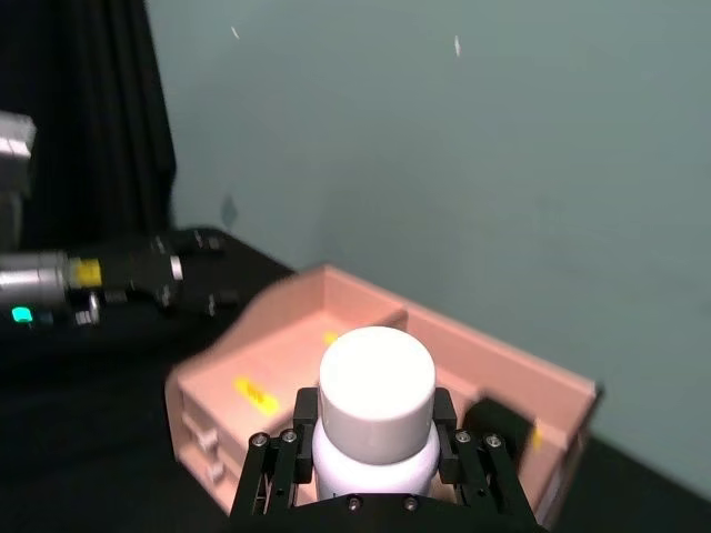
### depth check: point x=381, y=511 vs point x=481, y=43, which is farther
point x=481, y=43

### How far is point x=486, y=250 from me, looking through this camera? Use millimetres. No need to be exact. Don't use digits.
five hundred two millimetres

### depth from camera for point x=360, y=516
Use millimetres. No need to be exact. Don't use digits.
ninety-nine millimetres

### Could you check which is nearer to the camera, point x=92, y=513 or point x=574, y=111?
point x=92, y=513

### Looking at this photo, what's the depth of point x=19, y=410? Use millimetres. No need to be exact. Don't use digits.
four hundred twenty-nine millimetres

